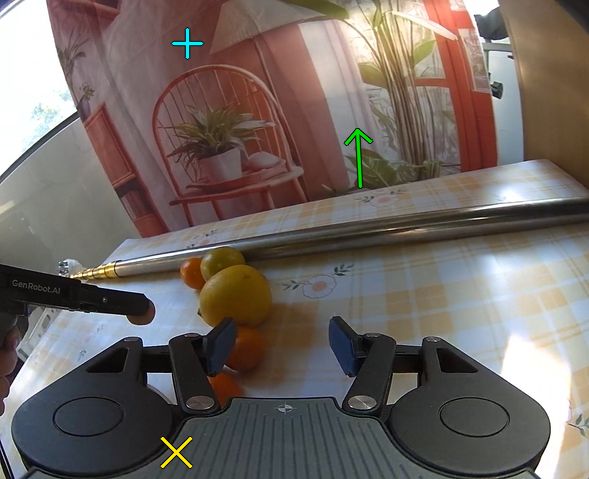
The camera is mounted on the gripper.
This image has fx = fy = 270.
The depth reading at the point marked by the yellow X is 3.9 cm.
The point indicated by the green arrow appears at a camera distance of 56.9 cm.
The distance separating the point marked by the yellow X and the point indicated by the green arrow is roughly 65.1 cm.
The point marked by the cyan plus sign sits 50.9 cm from the camera.
